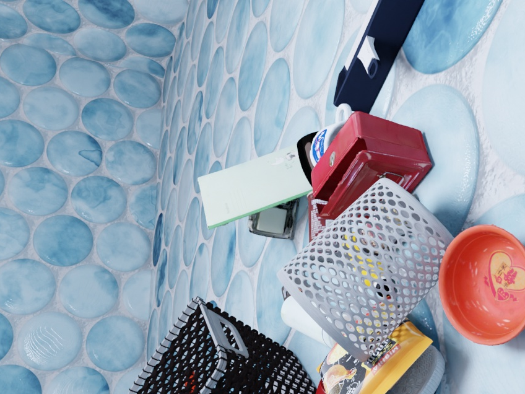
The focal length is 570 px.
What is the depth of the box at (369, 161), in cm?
85.0
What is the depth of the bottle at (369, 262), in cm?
89.7
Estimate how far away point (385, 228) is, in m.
0.818
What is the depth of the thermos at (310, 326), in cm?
99.9
